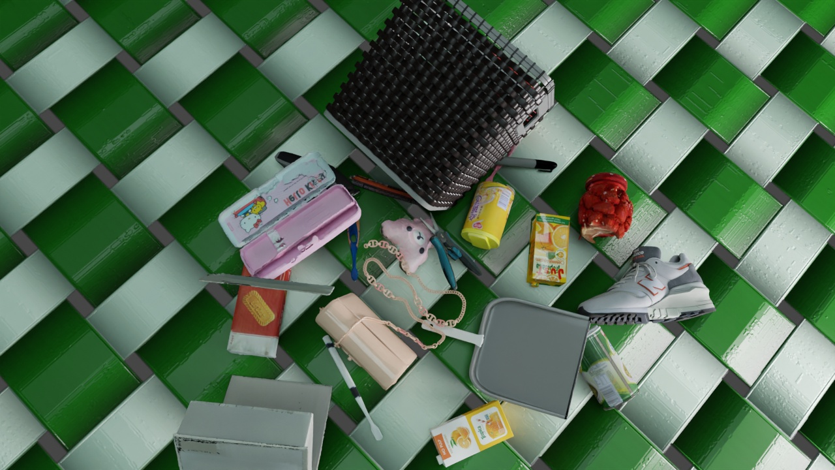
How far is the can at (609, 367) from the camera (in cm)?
96.9
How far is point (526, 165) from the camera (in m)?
1.06
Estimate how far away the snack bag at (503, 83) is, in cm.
108.0
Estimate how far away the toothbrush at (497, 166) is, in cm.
107.8
